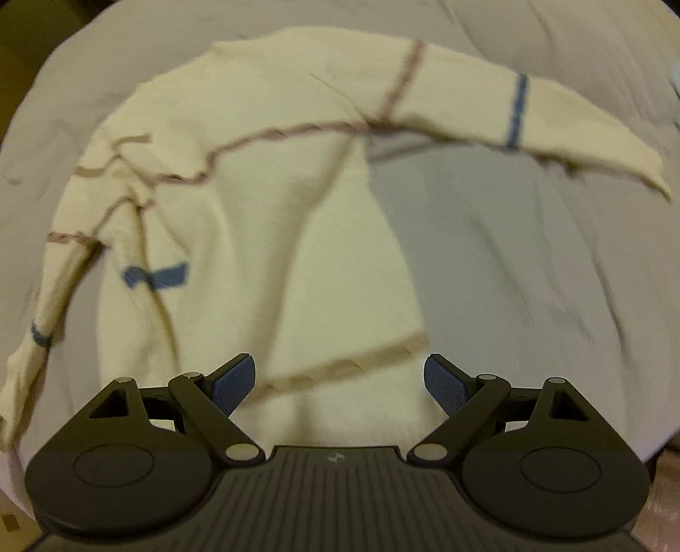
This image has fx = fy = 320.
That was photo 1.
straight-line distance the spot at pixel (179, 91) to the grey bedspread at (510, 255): 45 cm
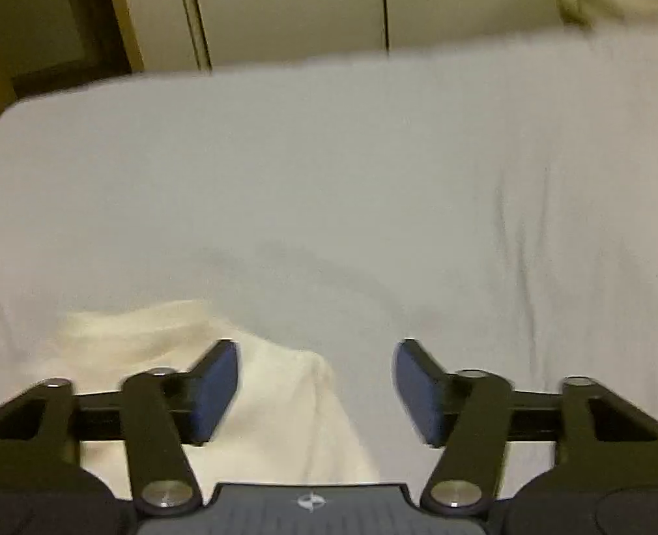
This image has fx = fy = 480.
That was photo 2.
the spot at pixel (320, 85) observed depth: 88 cm
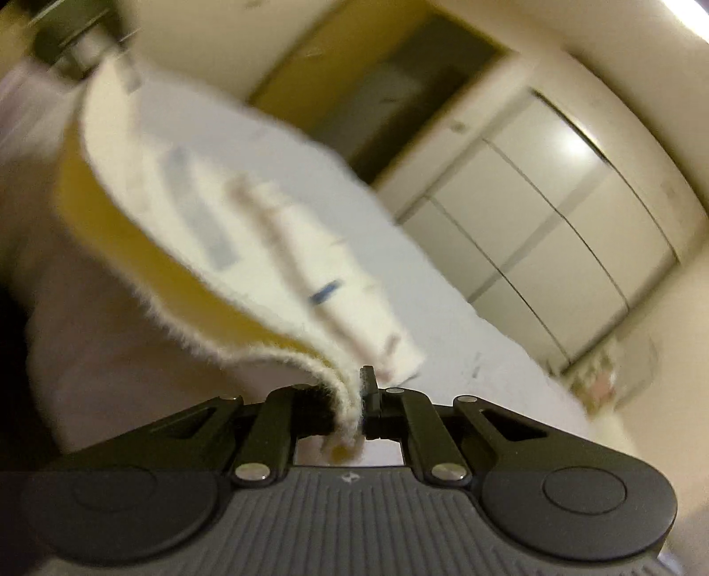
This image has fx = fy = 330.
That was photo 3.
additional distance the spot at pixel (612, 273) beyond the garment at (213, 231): 155 cm
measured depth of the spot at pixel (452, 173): 216 cm
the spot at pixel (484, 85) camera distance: 191 cm
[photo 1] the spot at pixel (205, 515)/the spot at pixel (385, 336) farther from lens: The spot at pixel (385, 336)
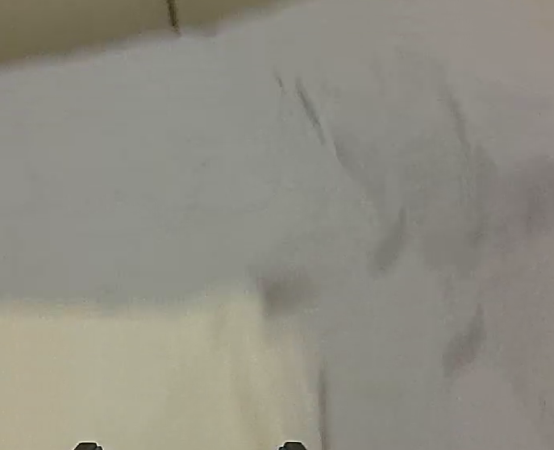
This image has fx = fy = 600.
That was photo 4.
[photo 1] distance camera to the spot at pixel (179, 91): 32 cm
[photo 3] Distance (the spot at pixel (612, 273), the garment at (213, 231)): 257 cm
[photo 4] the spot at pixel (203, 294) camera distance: 35 cm
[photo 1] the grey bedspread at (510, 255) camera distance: 24 cm
